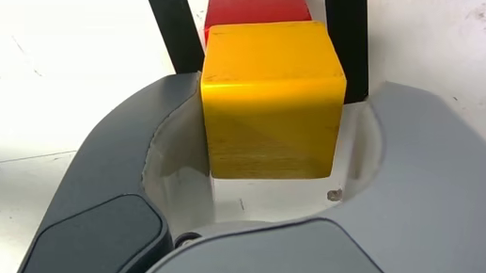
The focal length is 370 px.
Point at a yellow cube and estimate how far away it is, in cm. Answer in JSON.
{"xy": [273, 81], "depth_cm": 9.9}
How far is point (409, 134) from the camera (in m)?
0.079
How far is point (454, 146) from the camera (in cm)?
7.5
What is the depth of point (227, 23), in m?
0.135
